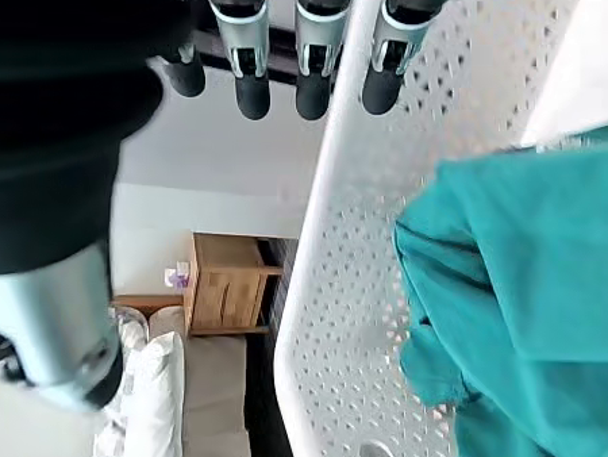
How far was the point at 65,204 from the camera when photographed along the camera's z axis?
9.7 centimetres

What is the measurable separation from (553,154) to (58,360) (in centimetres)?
20.9

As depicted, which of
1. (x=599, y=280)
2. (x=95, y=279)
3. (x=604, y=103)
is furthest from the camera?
(x=604, y=103)

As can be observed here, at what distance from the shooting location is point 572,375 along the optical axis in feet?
0.605

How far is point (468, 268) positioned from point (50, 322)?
18.7cm

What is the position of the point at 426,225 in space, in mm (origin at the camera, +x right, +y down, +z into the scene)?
(67, -2, 229)

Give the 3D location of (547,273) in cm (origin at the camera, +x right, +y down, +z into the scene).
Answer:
(10.4, 1.9, 18.1)

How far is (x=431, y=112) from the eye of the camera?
10.63 inches

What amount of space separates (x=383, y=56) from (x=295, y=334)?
235 mm

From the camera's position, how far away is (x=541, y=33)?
268 millimetres

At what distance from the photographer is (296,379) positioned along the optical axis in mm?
305

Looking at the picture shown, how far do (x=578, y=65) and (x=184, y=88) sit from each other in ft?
0.832

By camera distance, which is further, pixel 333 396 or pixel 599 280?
pixel 333 396

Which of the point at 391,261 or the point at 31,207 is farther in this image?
the point at 391,261

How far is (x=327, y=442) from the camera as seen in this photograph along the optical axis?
0.912 ft

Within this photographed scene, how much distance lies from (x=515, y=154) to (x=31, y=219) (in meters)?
0.191

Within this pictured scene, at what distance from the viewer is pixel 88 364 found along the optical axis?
14.7 centimetres

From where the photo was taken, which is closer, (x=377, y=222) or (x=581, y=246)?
(x=581, y=246)

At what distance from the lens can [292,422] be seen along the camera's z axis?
28.7cm

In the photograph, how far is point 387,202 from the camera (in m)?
0.288

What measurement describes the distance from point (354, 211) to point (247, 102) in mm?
139

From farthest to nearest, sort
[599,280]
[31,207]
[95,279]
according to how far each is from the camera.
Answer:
[599,280] → [95,279] → [31,207]

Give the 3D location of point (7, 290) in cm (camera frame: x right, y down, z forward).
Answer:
(-7.9, 1.6, 10.7)
